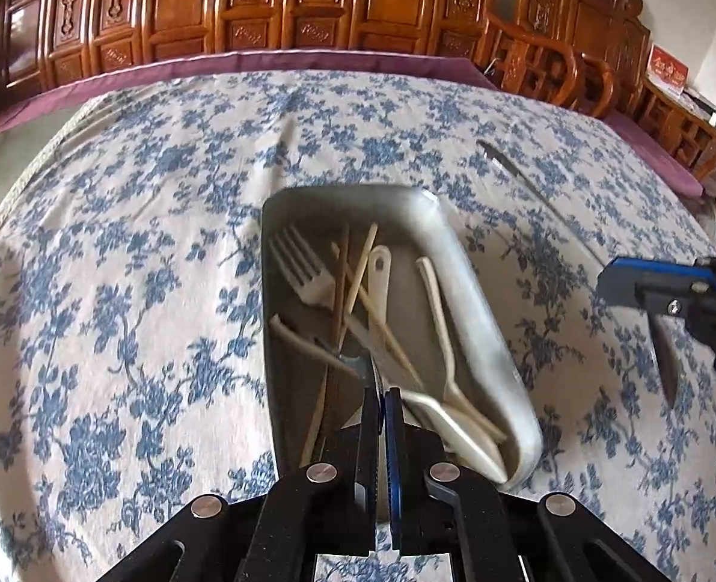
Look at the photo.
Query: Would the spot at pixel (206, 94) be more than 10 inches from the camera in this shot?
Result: Yes.
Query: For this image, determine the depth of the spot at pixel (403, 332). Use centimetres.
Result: 24.1 centimetres.
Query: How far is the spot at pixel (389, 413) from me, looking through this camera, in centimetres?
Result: 10.7 centimetres.
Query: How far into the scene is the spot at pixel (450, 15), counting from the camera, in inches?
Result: 38.3 inches.
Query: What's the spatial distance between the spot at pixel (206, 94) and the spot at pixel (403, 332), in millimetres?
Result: 469 millimetres.
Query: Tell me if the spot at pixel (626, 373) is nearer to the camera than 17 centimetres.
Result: No.
